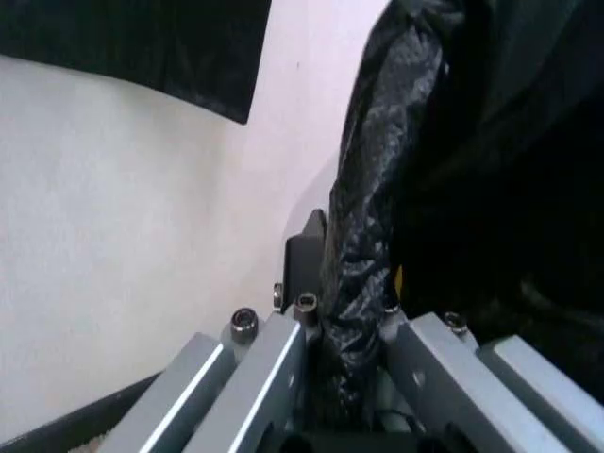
in the picture how much farther away the point at [209, 240] is than the point at [284, 55]
A. 0.060 m
B. 0.096 m
C. 0.154 m
=> A
From the camera, how far is the point at [197, 90]?
A. 0.304 m
B. 0.145 m
C. 0.636 m
=> A
closest to cam between the point at [110, 228] and the point at [345, 67]?
A. the point at [345, 67]
B. the point at [110, 228]
=> B
Report the depth value at the point at [119, 258].
A. 0.629 m
B. 0.377 m
=> B
